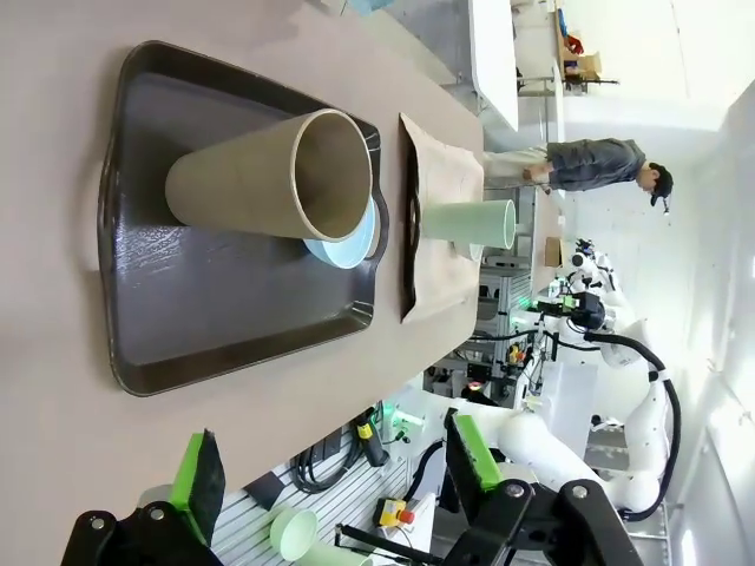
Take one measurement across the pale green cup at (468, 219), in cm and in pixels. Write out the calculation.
Actual size ~ 7.2 cm
Endpoints: (468, 203), (468, 243)
Size in the image = 243 - 203 = 40 px
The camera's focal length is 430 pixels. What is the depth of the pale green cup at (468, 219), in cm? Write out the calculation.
Distance from the camera = focal length * actual size / size in the image = 430 * 7.2 / 40 = 77.4 cm
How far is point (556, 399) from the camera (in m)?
2.242
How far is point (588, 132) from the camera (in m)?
3.476
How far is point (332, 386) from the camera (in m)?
0.589
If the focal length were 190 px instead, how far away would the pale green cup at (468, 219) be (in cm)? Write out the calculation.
Distance from the camera = focal length * actual size / size in the image = 190 * 7.2 / 40 = 34.2 cm
